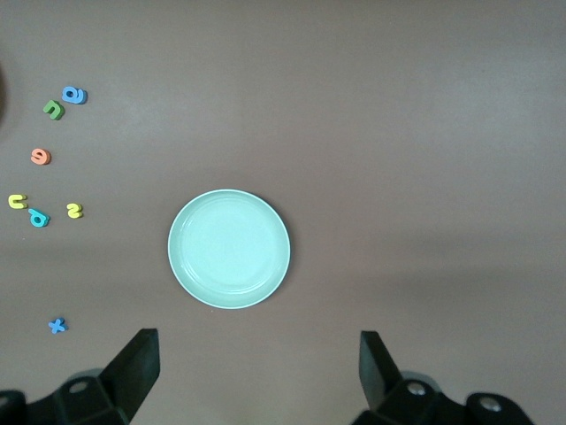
From fingertips to the blue plate at x=228, y=238, what's the distance, in cm? Answer: About 41.8cm
